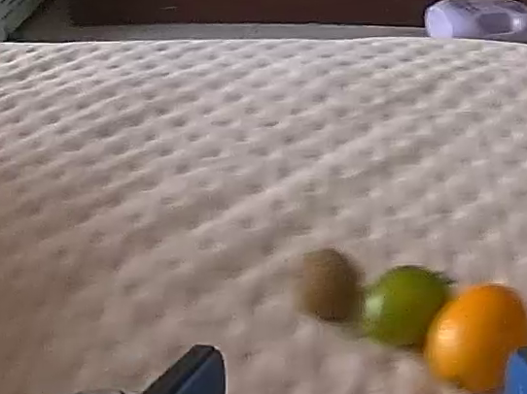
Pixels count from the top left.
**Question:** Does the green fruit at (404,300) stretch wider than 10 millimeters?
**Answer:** Yes

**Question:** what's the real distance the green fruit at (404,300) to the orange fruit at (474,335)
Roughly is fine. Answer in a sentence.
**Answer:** It's about 29 millimeters.

